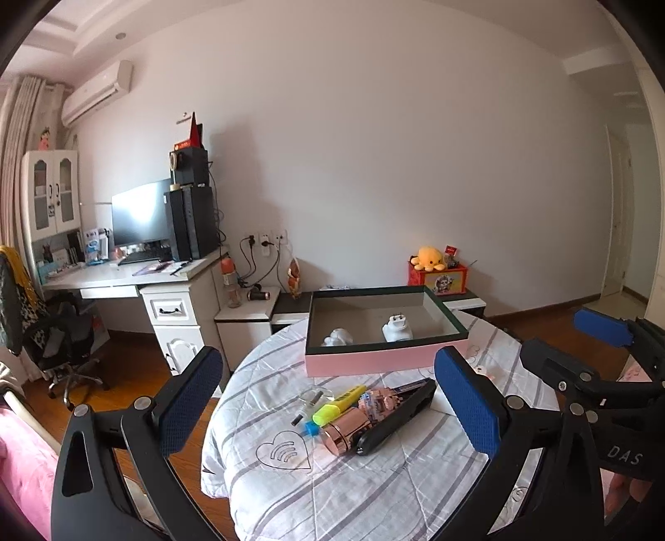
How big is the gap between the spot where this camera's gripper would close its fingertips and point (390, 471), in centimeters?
21.4

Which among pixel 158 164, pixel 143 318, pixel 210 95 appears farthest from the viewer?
pixel 143 318

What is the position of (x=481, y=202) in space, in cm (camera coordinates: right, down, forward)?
(101.7, -46.8, 141.4)

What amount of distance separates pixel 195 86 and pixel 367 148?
1197mm

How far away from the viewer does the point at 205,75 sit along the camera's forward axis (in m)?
1.141

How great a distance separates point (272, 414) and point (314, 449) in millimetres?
84

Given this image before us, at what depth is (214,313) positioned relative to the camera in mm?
1201

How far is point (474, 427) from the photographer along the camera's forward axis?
6.5 cm

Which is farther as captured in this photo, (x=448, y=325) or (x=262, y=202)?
(x=262, y=202)

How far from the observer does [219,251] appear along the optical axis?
1341mm

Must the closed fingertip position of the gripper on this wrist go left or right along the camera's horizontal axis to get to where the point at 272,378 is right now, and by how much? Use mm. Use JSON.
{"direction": "left", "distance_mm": 87}

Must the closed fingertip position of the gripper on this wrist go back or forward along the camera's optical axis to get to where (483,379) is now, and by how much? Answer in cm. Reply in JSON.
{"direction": "back", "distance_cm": 5.4}

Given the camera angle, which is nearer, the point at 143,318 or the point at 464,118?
the point at 464,118

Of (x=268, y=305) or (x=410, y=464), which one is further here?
(x=268, y=305)

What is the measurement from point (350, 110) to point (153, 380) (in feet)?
6.683

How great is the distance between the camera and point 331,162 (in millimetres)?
1343

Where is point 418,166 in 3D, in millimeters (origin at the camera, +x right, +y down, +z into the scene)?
(546, -634, 1355)

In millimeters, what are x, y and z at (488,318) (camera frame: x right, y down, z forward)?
(1240, 344, 1652)

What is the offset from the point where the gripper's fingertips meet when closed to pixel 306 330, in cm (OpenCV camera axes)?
(-4.3, 8.6, 40.6)

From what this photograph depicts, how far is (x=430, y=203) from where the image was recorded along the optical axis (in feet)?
4.647

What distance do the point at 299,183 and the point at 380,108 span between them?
2.189 feet

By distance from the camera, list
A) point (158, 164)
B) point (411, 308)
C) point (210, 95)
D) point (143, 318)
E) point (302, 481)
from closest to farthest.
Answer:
point (302, 481) → point (411, 308) → point (210, 95) → point (158, 164) → point (143, 318)

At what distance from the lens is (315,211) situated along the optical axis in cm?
142.0

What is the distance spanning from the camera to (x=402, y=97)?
122.9cm

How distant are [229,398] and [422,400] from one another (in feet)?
0.923

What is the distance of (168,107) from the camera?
3.895 feet

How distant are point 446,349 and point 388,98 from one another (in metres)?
1.595
